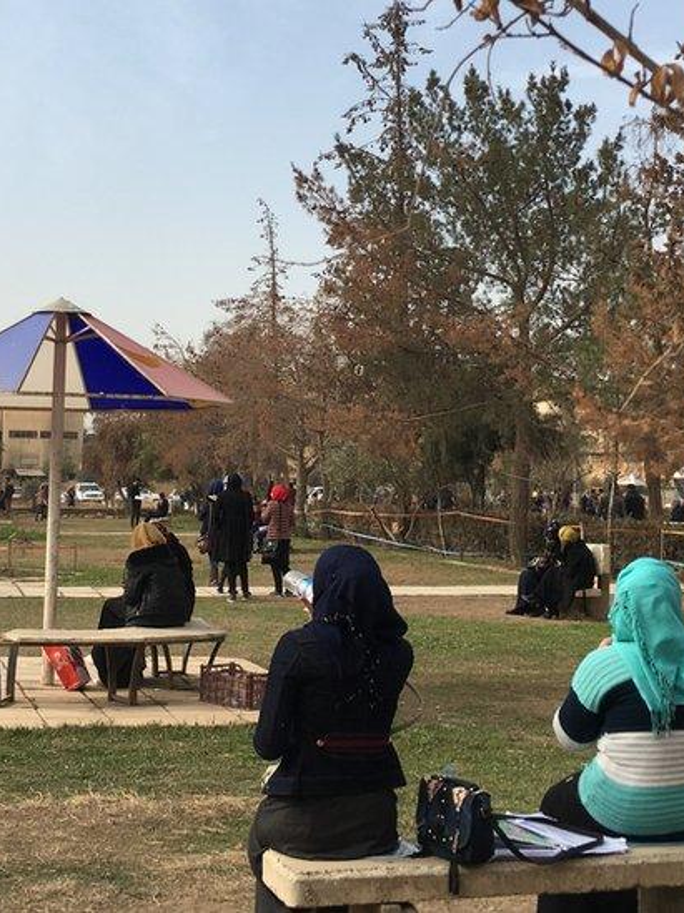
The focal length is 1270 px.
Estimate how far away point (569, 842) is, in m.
3.725
